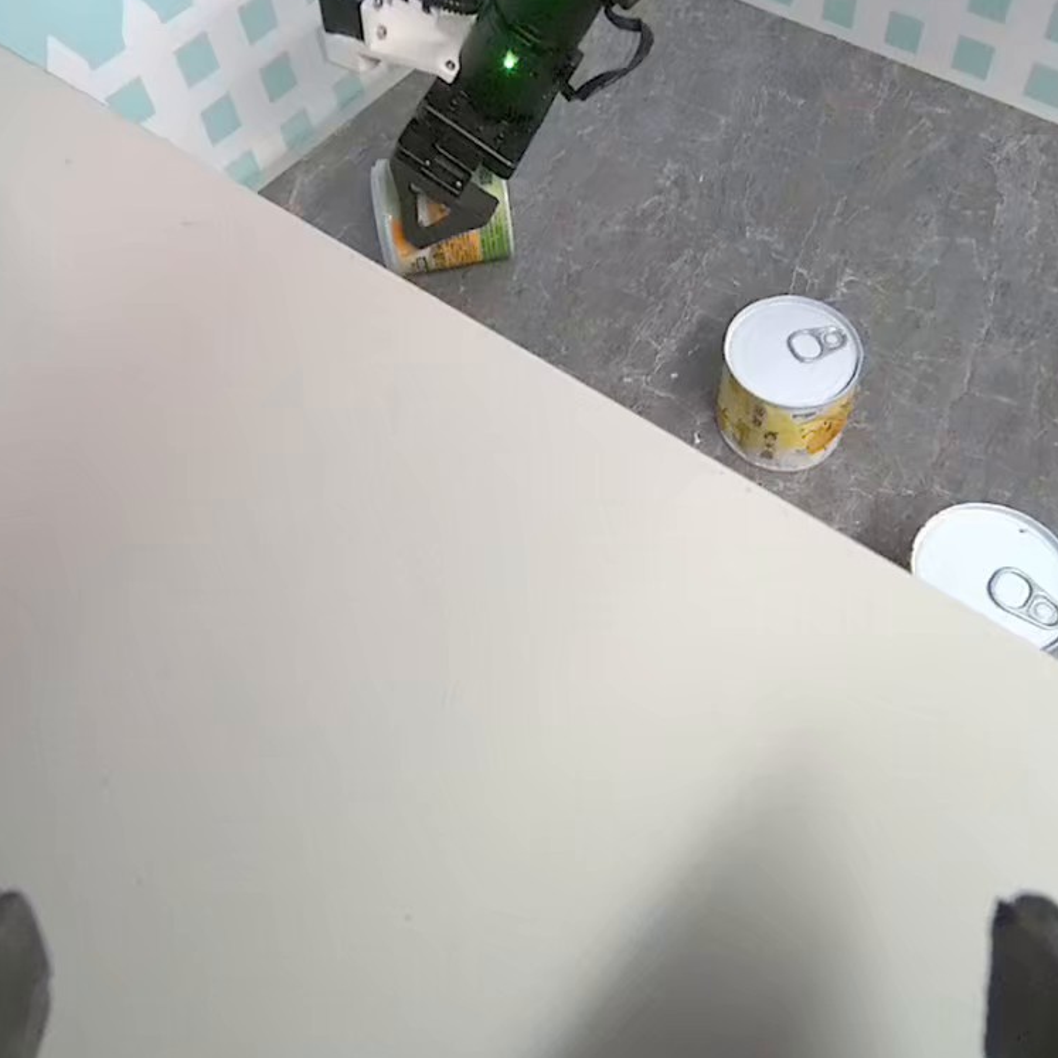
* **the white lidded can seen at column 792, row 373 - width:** 71mm
